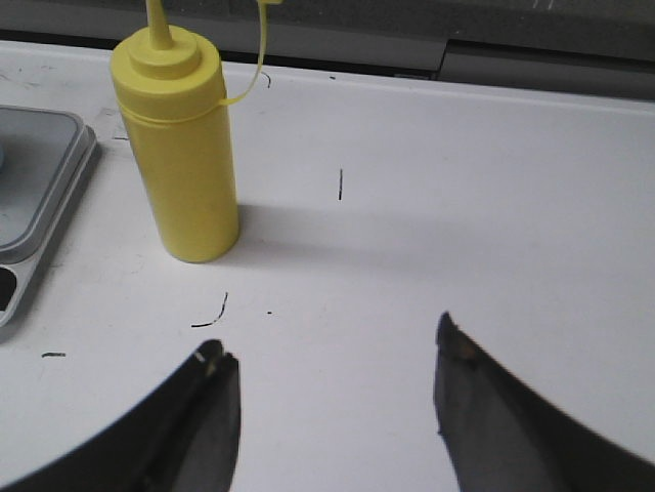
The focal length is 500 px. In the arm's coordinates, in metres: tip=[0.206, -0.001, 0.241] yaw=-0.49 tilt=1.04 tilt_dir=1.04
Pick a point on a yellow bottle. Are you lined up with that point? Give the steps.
Yellow bottle: at (167, 72)
Where the gripper would land if lowered vertically: below the picture
Error right in the picture: about -0.084 m
Error up in the picture: about 0.190 m
Picture right, in the arm's axes = (cos(yaw), sin(yaw)) = (cos(-0.49), sin(-0.49)) = (0.882, -0.471)
Picture up, in the arm's axes = (-sin(yaw), cos(yaw)) = (0.471, 0.882)
Move = error right * picture right + error up * picture up = -0.084 * (0.882, -0.471) + 0.190 * (0.471, 0.882) = (0.015, 0.207) m
Target = tip + move = (0.206, -0.001) + (0.015, 0.207) = (0.221, 0.206) m
Length of the move = sqrt(0.015^2 + 0.207^2) = 0.208 m
Lined up (within 0.02 m)? 0.208 >= 0.02, so no
